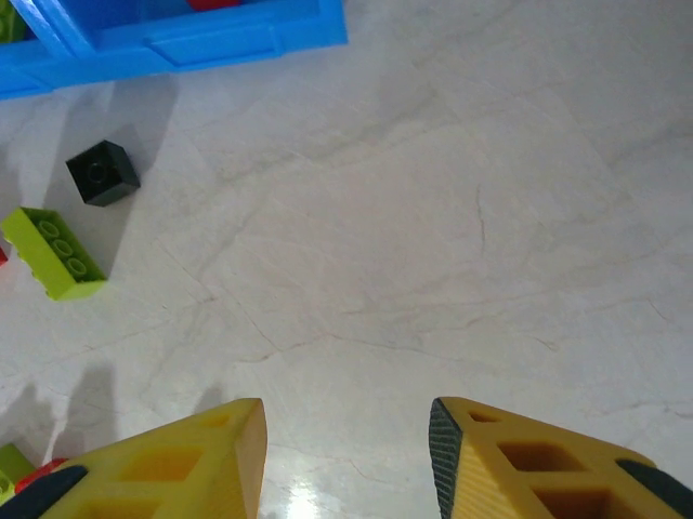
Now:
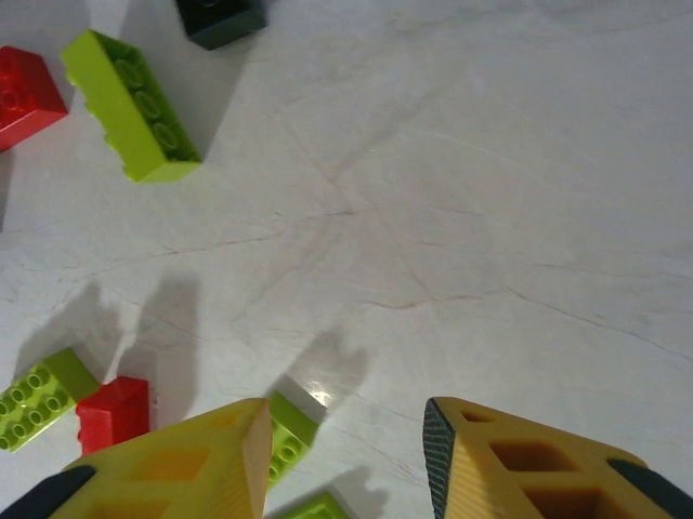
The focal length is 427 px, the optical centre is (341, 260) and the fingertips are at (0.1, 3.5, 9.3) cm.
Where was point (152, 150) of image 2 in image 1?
[66, 277]
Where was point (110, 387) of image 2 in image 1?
[45, 467]
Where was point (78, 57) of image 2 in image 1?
[12, 225]
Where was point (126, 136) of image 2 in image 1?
[47, 271]
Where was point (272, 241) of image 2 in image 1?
[162, 328]
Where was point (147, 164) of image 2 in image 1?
[63, 287]
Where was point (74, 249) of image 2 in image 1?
[14, 360]
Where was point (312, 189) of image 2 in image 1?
[185, 287]
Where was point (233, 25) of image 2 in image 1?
[118, 190]
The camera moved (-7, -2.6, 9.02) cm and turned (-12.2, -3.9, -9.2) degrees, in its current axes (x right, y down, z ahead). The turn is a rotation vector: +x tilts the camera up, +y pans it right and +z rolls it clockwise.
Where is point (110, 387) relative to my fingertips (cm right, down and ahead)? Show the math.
Match in image 1: (45, 467)
Lens distortion: small
Without the rotation = (45, 467) rotated by (12.2, 3.9, 9.2) degrees = (84, 317)
Parallax in y = 317 − 387 = -70 px
Pixels from centre = 317 − 260 = 57 px
Depth = (focal length × move down − pixels from centre × move ahead) ÷ parallax = (427 × (-2.6) − 57 × 9.02) ÷ (-70) = (-1110.2 − 514.14) ÷ (-70) = -1624.34 ÷ (-70) = 23.2 cm
Right of the camera = (x − centre x) × depth ÷ focal length = (110 − 341) × 23.2 ÷ 427 = -12.6 cm
Down from the camera = (y − centre y) × depth ÷ focal length = (387 − 260) × 23.2 ÷ 427 = 6.9 cm
From the fingertips = (right, down, depth) − fingertips = (-12.6, 6.9, 23.2) − (0.1, 3.5, 9.3) = (-12.7, 3.4, 13.9) cm
Would closing now pinch that exact spot? no
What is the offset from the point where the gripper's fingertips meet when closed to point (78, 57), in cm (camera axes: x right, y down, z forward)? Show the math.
Match in image 1: (12, 225)
Lens distortion: small
Without the rotation = (12, 225) rotated by (12.2, 3.9, 9.2) degrees = (57, 84)
Parallax in y = 84 − 57 = 27 px
Pixels from centre = 84 − 260 = -176 px
Depth = (focal length × move down − pixels from centre × move ahead) ÷ parallax = (427 × (-2.6) − (-176) × 9.02) ÷ 27 = (-1110.2 − (-1587.52)) ÷ 27 = 477.32 ÷ 27 = 17.7 cm
Right of the camera ≈ -11.0 cm
Down from the camera ≈ -8.6 cm
From the fingertips = (right, down, depth) − fingertips = (-11.0, -8.6, 17.7) − (0.1, 3.5, 9.3) = (-11.1, -12.1, 8.4) cm
Would closing now pinch that exact spot? no
